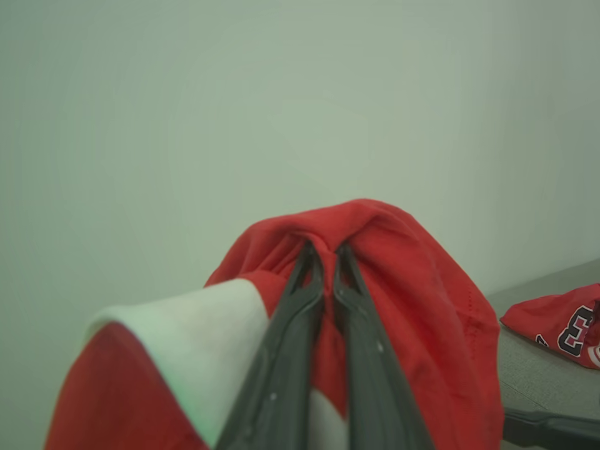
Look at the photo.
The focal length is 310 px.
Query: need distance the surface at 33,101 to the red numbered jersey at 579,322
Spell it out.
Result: thirty-five inches
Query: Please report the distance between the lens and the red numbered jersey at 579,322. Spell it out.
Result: seventeen inches
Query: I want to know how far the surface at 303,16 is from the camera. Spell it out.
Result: twenty-two inches
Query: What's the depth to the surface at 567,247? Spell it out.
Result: thirty-six inches
